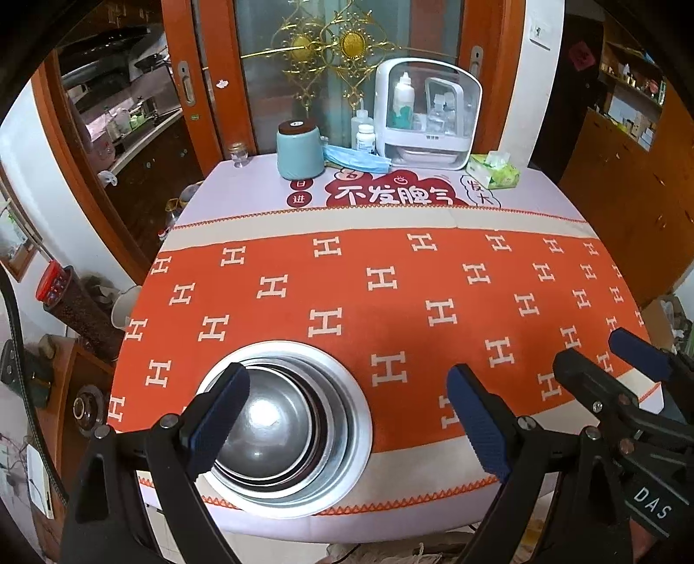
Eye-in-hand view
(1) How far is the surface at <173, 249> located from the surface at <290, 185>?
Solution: 12.3 inches
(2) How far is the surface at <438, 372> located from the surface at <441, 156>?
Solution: 22.1 inches
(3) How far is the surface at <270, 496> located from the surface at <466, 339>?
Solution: 12.8 inches
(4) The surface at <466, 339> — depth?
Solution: 14.1 inches
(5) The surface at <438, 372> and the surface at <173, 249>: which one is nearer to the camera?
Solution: the surface at <438, 372>
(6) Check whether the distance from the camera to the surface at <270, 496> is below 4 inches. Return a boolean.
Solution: false
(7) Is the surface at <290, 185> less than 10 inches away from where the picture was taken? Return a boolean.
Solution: false
